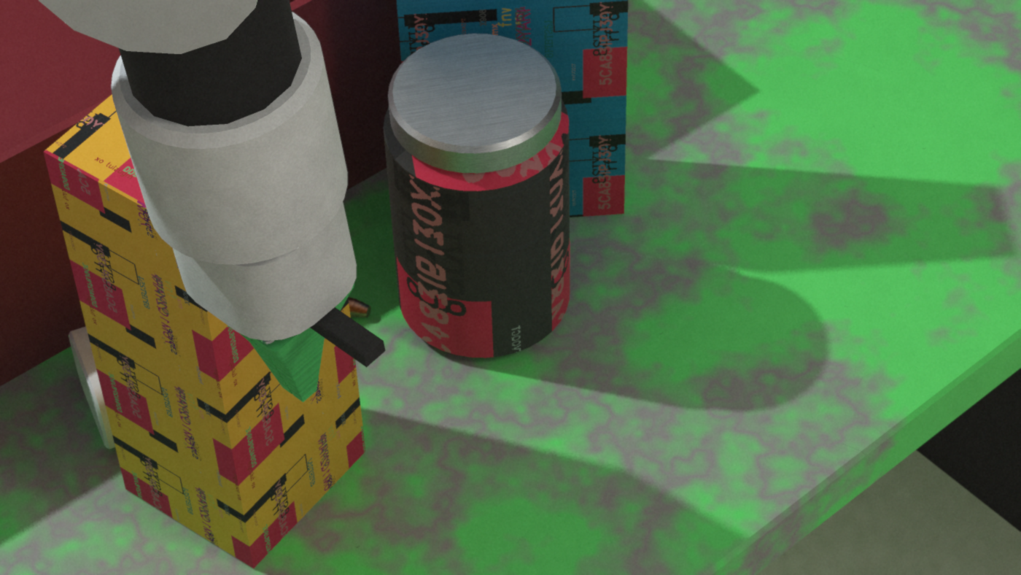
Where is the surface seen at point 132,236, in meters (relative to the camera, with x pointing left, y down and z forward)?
(0.133, -0.018, 0.817)

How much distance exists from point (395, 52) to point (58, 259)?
179 mm

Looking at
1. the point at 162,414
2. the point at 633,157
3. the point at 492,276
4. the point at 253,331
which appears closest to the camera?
the point at 253,331

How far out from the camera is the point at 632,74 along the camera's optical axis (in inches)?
44.33

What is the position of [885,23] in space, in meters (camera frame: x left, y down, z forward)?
(-0.185, -0.130, 1.146)

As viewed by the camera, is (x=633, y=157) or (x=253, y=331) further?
(x=633, y=157)

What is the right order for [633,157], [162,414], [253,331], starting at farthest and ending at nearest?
[633,157], [162,414], [253,331]

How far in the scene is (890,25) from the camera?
1.145m

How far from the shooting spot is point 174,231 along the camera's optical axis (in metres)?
0.681

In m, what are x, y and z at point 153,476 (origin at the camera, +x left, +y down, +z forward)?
(0.144, 0.076, 0.938)

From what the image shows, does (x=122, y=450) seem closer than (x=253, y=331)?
No

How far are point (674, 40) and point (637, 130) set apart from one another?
66mm

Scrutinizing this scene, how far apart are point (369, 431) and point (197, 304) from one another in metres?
0.179

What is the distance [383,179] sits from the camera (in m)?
1.082

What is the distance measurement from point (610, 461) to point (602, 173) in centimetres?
14.4

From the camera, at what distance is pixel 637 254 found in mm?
1047

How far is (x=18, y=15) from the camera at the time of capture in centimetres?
116.1

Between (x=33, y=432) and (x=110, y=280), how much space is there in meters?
0.161

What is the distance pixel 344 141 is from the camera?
3.464 feet

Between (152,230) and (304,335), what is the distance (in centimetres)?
10.0

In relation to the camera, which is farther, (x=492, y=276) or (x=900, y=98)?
(x=900, y=98)

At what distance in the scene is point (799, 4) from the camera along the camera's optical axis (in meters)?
1.157

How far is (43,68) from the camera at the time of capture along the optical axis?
3.720 feet
